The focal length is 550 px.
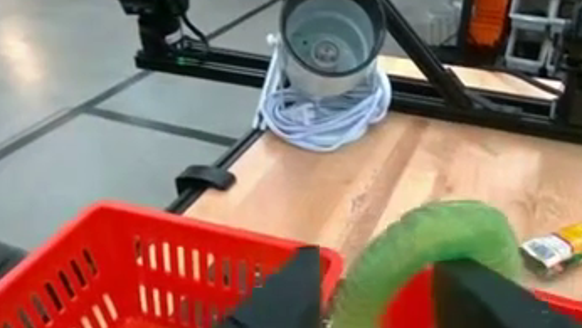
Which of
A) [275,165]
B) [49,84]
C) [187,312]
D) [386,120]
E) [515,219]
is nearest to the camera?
[187,312]

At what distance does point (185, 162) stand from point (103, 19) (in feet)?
6.391

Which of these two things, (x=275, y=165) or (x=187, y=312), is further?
(x=275, y=165)

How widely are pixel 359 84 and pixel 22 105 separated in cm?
243.6

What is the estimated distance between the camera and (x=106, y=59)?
122.62 inches

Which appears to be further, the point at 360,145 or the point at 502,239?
the point at 360,145

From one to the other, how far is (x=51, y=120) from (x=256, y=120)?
6.965 ft

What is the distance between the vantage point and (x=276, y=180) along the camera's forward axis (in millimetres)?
588

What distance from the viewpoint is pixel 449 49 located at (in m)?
2.733

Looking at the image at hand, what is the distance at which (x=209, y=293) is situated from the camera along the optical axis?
235 mm

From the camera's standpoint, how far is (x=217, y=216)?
540 millimetres

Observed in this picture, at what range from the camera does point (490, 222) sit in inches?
3.87

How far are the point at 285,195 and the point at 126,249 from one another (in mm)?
328

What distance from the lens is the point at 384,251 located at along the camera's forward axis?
0.103 meters

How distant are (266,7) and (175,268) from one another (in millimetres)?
3484

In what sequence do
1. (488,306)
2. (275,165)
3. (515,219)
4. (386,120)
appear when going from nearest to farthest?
(488,306)
(515,219)
(275,165)
(386,120)

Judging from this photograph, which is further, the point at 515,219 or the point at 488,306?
the point at 515,219

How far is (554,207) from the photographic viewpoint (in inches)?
20.82

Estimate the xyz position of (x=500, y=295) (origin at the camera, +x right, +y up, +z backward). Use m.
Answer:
(0.031, -0.020, -0.079)

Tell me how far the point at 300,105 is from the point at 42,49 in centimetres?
304.1

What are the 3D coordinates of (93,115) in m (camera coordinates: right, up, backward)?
(-0.905, 0.223, -2.555)

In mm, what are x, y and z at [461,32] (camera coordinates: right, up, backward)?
(856, 656, -2680)

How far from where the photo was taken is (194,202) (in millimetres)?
562
